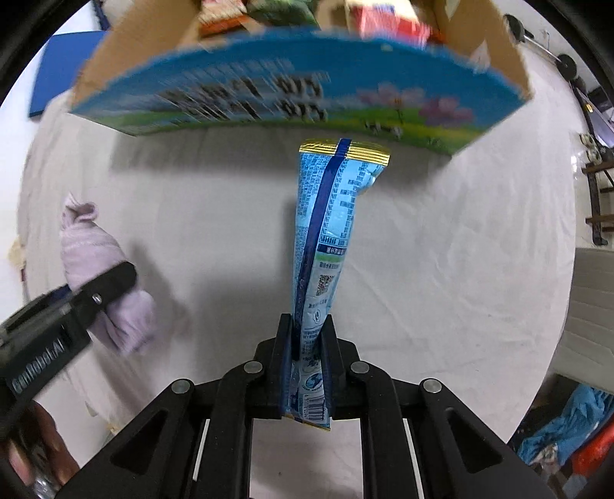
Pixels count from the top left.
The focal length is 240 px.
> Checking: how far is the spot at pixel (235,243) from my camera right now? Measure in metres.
The camera is 0.196 metres from the spot at pixel (235,243).
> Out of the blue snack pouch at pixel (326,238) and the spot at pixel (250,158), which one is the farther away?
It's the spot at pixel (250,158).
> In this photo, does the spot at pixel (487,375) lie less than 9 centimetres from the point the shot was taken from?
no
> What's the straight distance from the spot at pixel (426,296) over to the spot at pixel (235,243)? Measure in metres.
0.167 metres or so.
